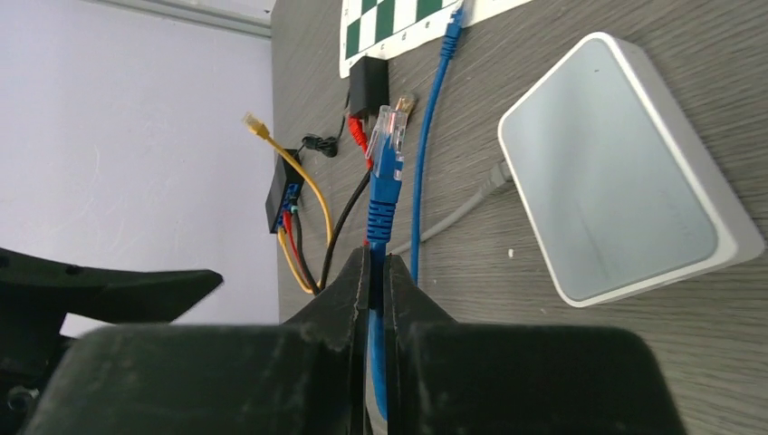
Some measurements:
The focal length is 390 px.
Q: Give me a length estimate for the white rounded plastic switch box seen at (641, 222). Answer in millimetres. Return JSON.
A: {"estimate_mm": 103}
